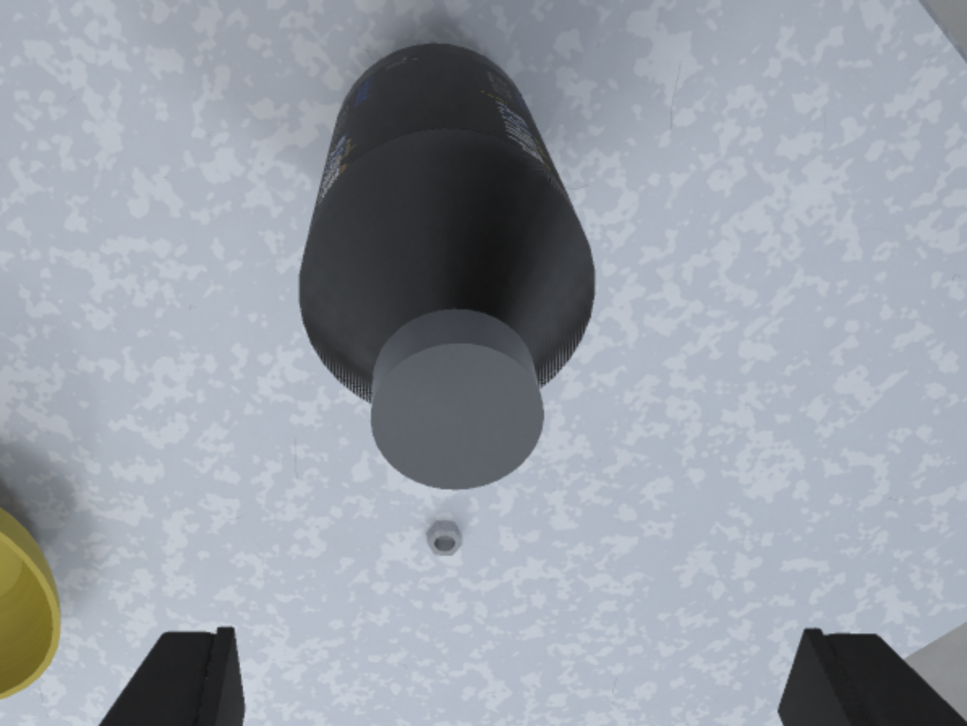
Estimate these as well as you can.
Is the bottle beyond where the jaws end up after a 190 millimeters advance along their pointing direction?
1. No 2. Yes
1.
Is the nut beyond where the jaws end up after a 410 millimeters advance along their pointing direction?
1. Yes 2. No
2.
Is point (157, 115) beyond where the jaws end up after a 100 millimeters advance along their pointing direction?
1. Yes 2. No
1.
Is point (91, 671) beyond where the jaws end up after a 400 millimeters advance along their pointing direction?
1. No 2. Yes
1.
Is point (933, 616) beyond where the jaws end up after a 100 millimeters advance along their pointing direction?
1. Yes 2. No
1.
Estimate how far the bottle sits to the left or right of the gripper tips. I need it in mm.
5 millimeters left
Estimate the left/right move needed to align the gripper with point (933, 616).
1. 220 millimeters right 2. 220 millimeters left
1.
